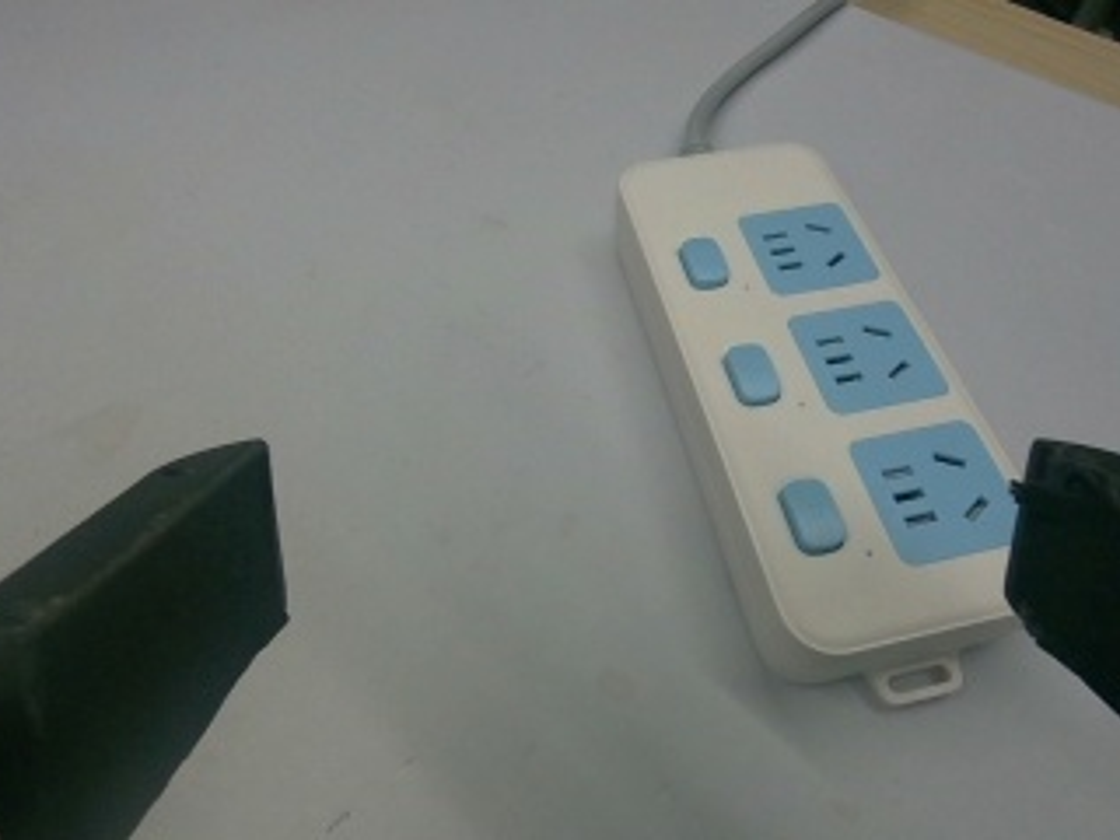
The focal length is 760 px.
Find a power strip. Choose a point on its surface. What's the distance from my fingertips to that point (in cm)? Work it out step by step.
Where the fingertips would meet: pixel (636, 463), depth ≈ 11.2 cm
Power strip: pixel (848, 460), depth ≈ 18.9 cm
Forward = object depth − fingertip depth = 18.9 − 11.2 = 7.7 cm
Right of the fingertips ≈ 5.9 cm
Down from the fingertips ≈ 0.4 cm
Distance = √(forward² + right² + down²) = √(7.7² + 5.9² + 0.4²) = 9.7 cm
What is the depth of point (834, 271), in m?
0.224
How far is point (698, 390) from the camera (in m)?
0.202
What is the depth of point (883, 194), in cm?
28.7
